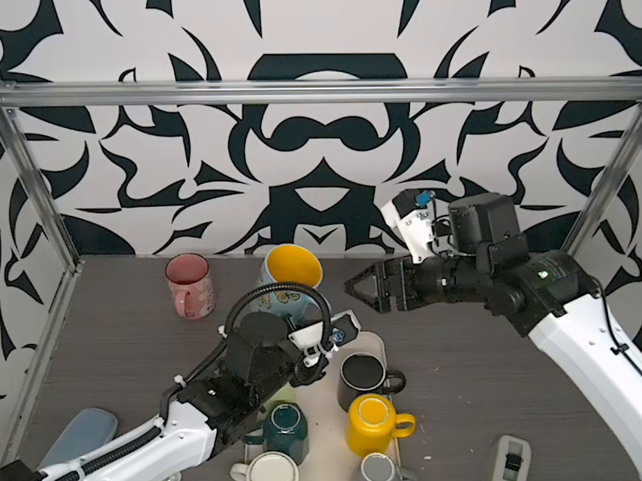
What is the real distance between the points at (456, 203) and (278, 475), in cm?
49.6
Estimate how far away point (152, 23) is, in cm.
87.3
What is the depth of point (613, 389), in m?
0.467
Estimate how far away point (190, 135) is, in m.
1.043
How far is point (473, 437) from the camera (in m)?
0.936
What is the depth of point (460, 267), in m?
0.605
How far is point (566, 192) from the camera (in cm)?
114.7
